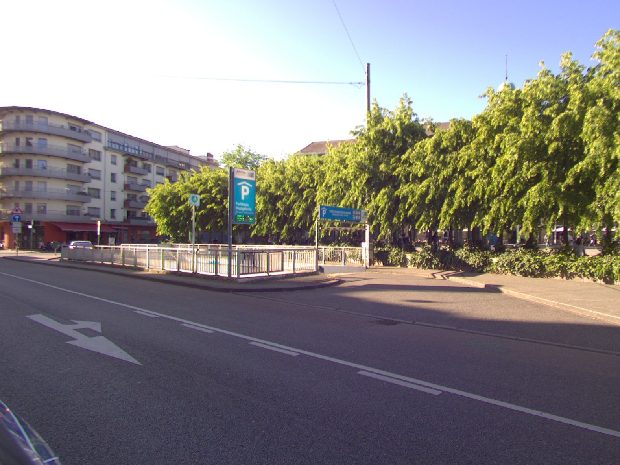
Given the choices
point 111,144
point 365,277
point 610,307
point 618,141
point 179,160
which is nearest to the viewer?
point 610,307

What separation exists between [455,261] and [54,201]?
56.1m

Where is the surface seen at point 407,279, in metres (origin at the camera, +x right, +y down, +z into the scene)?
(3.88, 1.80, 15.33)

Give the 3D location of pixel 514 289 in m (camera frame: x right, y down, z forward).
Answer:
(5.80, 1.58, 10.83)

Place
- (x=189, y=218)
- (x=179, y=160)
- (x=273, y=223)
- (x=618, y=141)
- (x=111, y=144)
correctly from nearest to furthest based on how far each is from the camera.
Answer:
(x=618, y=141) → (x=273, y=223) → (x=189, y=218) → (x=111, y=144) → (x=179, y=160)

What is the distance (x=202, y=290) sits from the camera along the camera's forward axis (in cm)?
1289

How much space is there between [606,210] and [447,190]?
19.9 feet

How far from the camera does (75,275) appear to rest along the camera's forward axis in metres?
18.2

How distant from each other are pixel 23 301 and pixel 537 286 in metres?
13.9

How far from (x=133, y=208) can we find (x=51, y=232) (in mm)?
13466

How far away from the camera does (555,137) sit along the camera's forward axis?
495 inches

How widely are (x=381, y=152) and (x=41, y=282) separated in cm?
1529

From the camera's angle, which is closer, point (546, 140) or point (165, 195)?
point (546, 140)

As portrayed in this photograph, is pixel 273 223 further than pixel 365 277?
Yes

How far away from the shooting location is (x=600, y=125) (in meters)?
10.8

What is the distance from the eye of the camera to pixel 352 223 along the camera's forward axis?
73.0ft

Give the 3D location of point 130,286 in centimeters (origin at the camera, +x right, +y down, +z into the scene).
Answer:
(-603, 178, 1361)

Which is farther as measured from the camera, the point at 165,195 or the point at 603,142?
the point at 165,195

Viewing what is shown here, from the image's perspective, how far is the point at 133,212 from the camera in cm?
6785

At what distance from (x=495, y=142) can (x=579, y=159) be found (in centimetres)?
263

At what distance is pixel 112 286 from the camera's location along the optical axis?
1380 cm

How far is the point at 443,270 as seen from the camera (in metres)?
17.3

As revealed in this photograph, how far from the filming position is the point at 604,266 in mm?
11806
